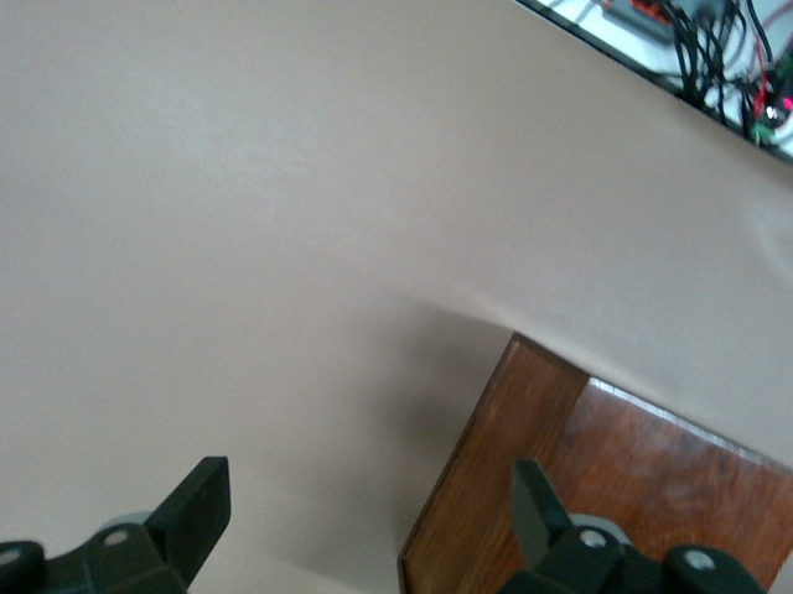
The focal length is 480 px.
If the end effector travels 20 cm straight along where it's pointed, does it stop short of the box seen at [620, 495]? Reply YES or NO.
YES
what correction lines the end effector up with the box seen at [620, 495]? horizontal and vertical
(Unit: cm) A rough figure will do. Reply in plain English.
The offset is 20 cm to the right and 13 cm down.
